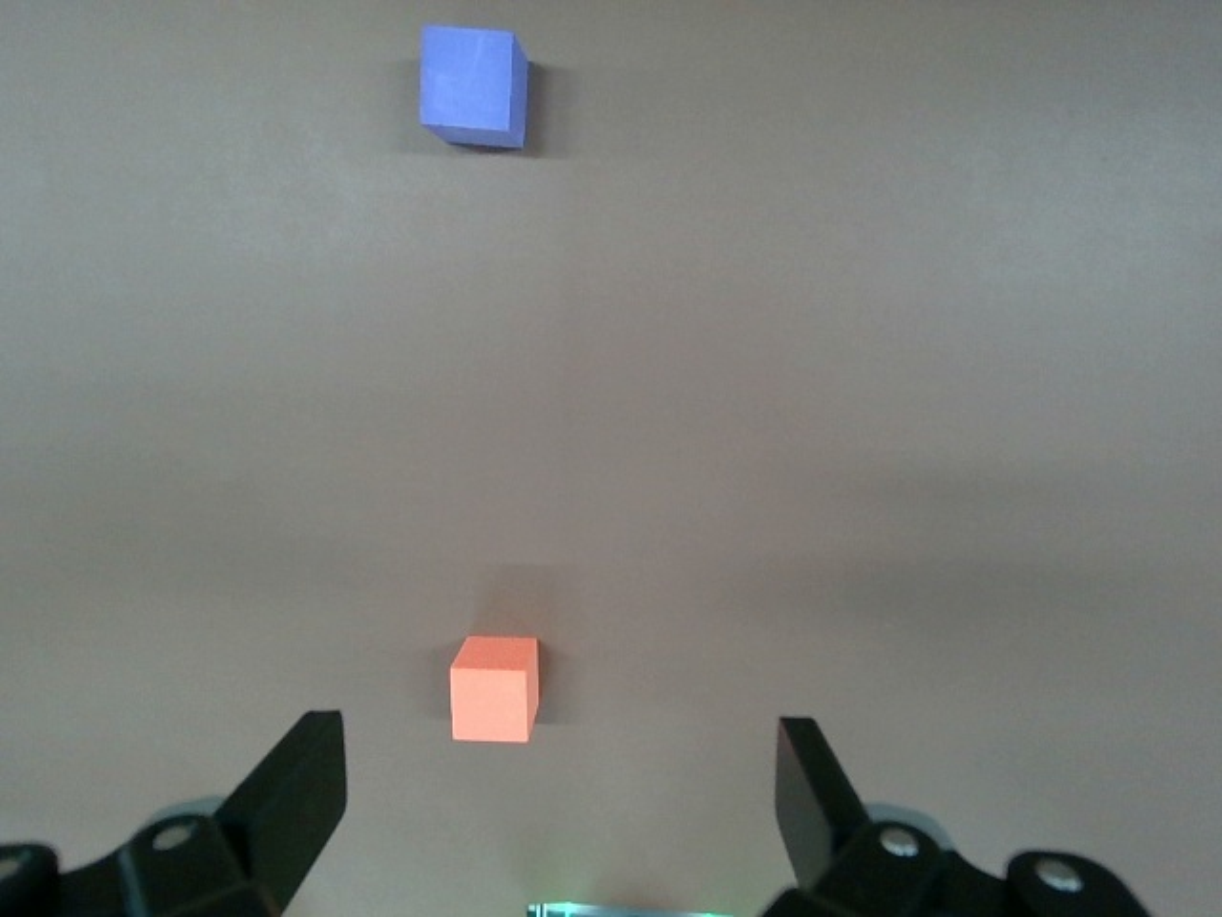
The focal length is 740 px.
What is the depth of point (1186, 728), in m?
0.62
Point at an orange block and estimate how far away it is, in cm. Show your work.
Location: (493, 690)
Opposite edges: (494, 637), (494, 742)
Span in pixels = 742 − 637 = 105 px
Real span ≈ 8.3 cm
Depth = focal length × real span / span in pixels = 740 × 8.3 / 105 = 58.5 cm
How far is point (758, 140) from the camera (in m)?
0.53
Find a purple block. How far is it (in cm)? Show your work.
Location: (472, 86)
Opposite edges: (419, 83), (528, 91)
Span in pixels = √((528 − 419)² + (91 − 83)²) = 109 px
Real span ≈ 7.3 cm
Depth = focal length × real span / span in pixels = 740 × 7.3 / 109 = 49.6 cm
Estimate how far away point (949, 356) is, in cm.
56.3
